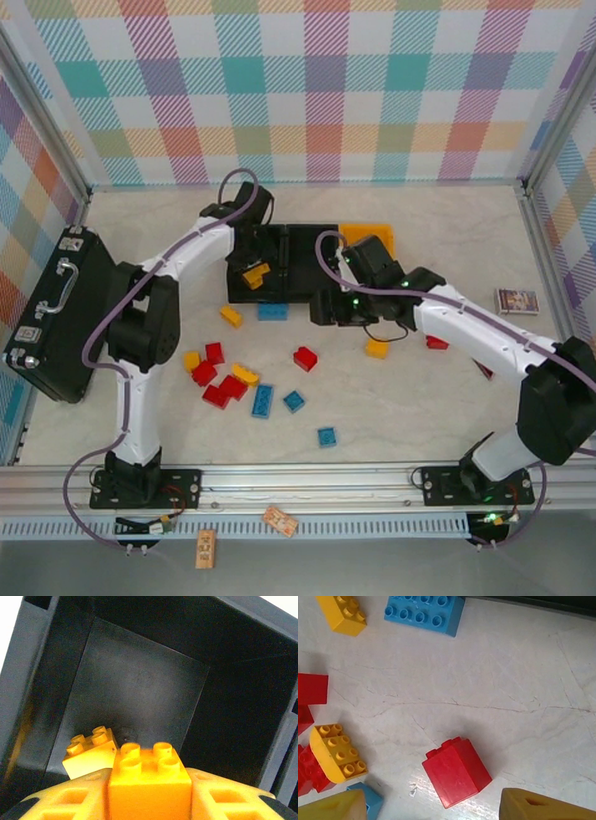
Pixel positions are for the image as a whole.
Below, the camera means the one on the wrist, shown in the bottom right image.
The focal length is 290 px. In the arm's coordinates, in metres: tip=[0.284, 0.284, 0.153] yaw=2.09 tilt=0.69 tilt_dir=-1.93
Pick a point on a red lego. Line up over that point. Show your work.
Red lego: pixel (456, 770)
Where the gripper would land: (517, 750)
Offset right in the image ≈ -0.037 m
Offset up in the image ≈ -0.012 m
Image right, in the arm's axes = (cos(yaw), sin(yaw)) = (cos(2.09), sin(2.09)) = (-0.496, 0.868)
Image up, in the arm's axes = (-sin(yaw), cos(yaw)) = (-0.868, -0.496)
Move = offset right * image right + offset up * image up = -0.037 * (-0.496, 0.868) + (-0.012) * (-0.868, -0.496) = (0.029, -0.026) m
Goal = tip + move = (0.284, 0.284) + (0.029, -0.026) = (0.313, 0.258) m
Distance to move = sqrt(0.029^2 + (-0.026)^2) = 0.039 m
Lined up before moving (within 0.02 m)? 0.039 >= 0.02, so no
